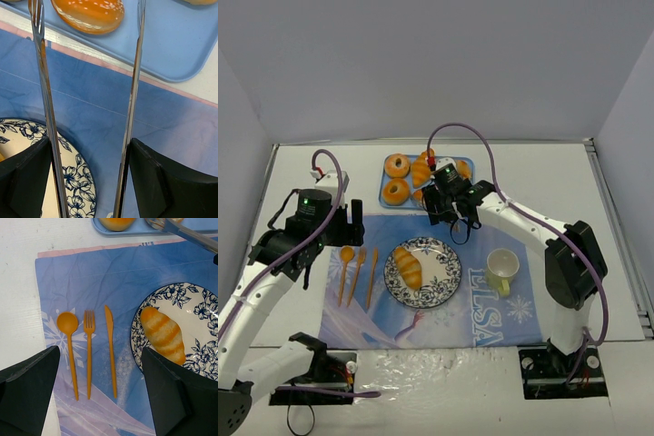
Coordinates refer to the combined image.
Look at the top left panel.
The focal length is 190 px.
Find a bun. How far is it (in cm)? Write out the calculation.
Location: (88, 14)
Opposite edges: (60, 17), (123, 17)
Size in pixels = 123 - 60 = 63 px
Physical size: about 7.1 cm
Depth = focal length * physical size / size in pixels = 190 * 7.1 / 63 = 21.4 cm
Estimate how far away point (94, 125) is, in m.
0.248
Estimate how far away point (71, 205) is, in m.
0.261
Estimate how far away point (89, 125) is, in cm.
24.8
